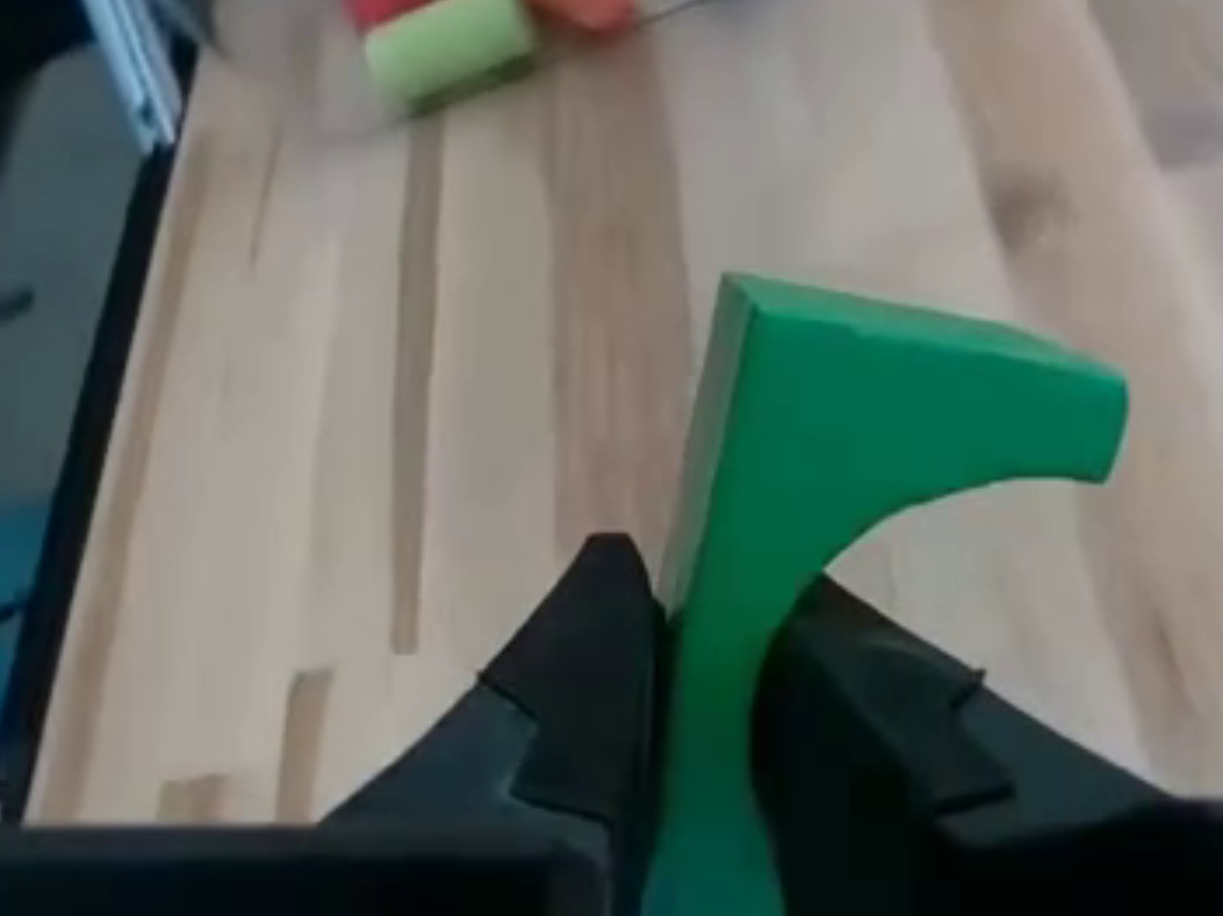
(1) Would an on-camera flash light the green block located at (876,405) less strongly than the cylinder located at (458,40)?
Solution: no
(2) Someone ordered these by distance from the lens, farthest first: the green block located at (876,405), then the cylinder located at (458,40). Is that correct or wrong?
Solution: wrong
